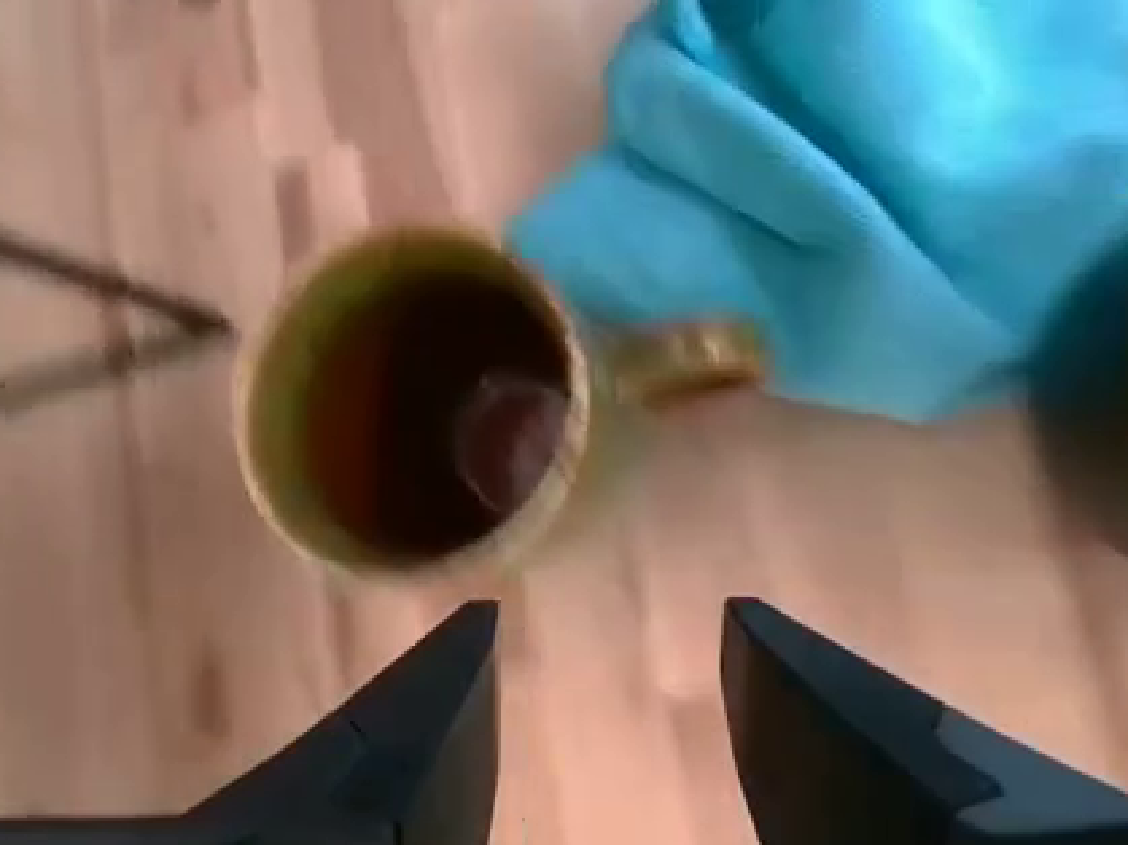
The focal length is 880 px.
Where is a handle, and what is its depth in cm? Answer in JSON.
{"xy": [679, 361], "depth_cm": 22.5}
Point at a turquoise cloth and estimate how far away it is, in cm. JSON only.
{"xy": [878, 173], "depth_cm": 27.5}
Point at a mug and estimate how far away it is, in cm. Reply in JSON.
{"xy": [442, 407], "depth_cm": 32.4}
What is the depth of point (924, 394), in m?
0.278
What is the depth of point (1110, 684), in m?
0.274
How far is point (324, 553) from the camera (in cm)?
23.9
